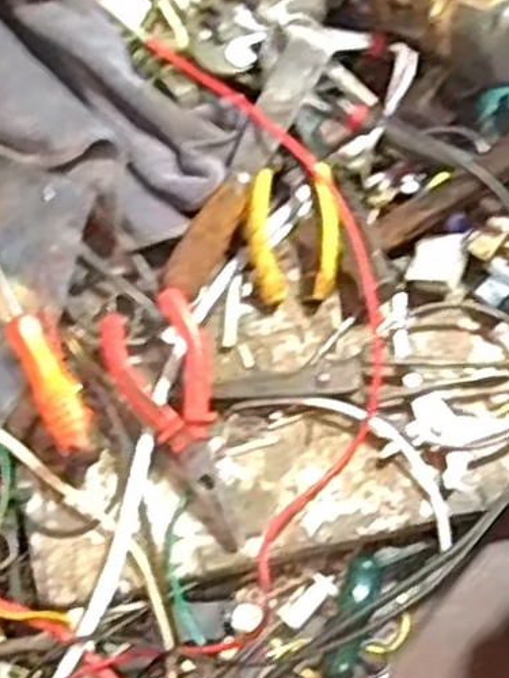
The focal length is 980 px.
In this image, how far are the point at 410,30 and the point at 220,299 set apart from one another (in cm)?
19.2

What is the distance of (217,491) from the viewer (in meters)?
0.547

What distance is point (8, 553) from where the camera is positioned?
53.7 centimetres

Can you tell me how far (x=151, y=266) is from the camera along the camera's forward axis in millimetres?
604

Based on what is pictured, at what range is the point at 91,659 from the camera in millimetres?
516

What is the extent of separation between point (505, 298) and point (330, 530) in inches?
6.90

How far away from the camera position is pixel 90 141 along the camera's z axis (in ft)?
1.900

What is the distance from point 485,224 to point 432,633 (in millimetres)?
245

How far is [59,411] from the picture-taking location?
0.541 metres

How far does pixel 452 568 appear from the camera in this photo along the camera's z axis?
56.8cm

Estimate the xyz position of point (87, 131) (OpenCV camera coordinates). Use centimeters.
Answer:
(-9.8, -11.9, 58.2)

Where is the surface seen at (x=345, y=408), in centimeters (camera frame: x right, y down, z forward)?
(5.2, 4.1, 56.6)

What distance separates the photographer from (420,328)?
60.6 centimetres

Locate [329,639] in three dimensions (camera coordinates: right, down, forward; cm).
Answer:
(4.0, 16.3, 51.5)

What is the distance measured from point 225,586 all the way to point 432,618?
0.399ft

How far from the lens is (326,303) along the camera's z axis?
1.993 ft
